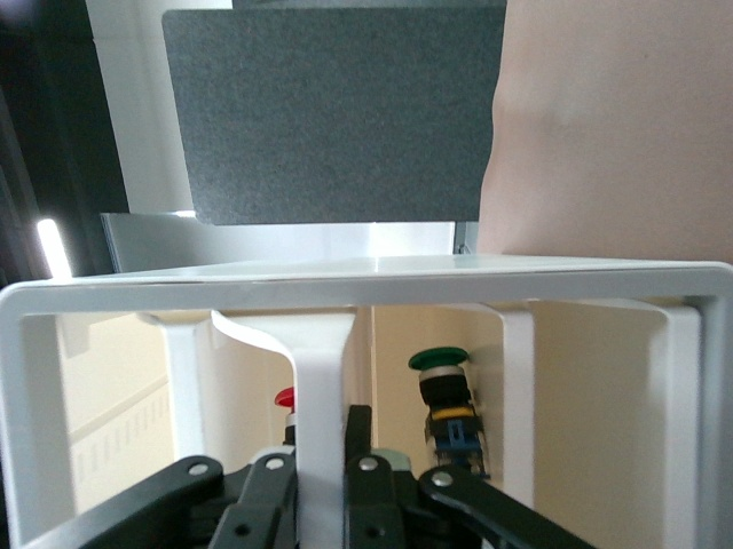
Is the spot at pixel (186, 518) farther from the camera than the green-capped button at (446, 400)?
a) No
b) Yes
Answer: a)
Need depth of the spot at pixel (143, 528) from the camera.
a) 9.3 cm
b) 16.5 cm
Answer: a)
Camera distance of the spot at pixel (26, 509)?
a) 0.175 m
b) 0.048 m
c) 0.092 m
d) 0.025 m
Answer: a)
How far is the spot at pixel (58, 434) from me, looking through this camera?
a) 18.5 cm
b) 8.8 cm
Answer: a)
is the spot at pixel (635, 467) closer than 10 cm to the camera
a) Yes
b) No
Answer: b)
